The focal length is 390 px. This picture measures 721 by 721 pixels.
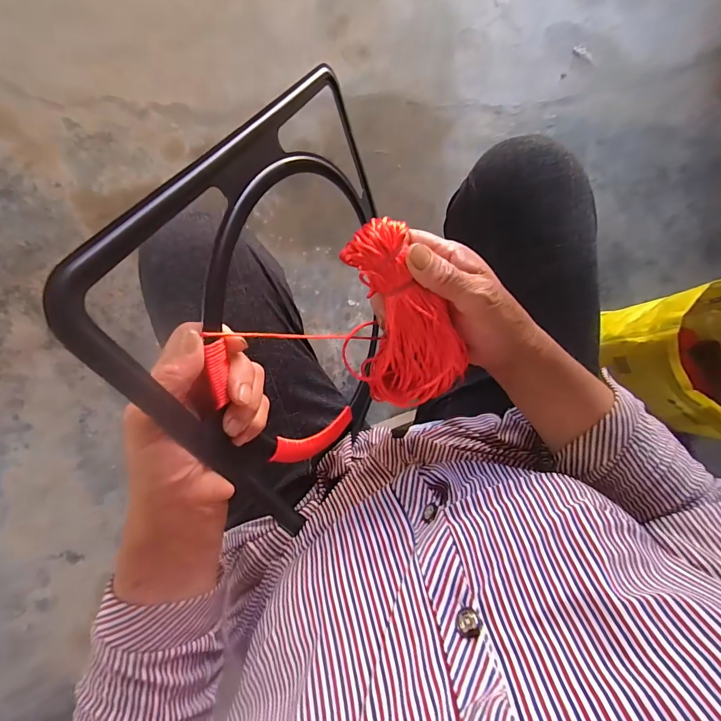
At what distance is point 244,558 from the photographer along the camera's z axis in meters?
0.381

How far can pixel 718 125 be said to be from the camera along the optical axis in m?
0.829

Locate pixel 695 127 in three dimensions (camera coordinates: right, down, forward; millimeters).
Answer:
(760, -533, 834)

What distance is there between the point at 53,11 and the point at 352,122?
70.5 centimetres

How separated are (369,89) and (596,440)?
34.33 inches

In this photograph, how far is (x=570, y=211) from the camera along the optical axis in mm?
372

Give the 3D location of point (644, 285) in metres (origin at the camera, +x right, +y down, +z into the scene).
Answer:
(0.596, -0.162, 0.801)

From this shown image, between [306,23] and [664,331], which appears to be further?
[306,23]

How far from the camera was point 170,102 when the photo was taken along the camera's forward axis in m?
0.807

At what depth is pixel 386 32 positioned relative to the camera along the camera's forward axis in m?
0.822

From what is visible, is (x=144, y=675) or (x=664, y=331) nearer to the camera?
(x=144, y=675)

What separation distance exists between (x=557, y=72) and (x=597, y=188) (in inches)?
11.34

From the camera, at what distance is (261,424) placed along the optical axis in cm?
28.2

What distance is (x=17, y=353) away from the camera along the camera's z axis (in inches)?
30.82

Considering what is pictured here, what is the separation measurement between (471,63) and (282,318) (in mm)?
822

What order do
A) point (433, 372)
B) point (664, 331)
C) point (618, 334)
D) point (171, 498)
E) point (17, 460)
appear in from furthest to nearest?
point (17, 460) → point (618, 334) → point (664, 331) → point (433, 372) → point (171, 498)

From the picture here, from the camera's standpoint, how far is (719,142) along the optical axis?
0.839 meters

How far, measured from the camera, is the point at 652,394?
1.958ft

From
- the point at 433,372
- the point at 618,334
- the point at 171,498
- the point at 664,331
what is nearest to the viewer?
the point at 171,498

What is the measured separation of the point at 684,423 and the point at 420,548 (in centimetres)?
55.3

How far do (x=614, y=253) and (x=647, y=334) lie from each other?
34.2 centimetres

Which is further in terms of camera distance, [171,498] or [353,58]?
[353,58]

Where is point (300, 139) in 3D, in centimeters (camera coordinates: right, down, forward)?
(-13.4, -49.2, 81.2)
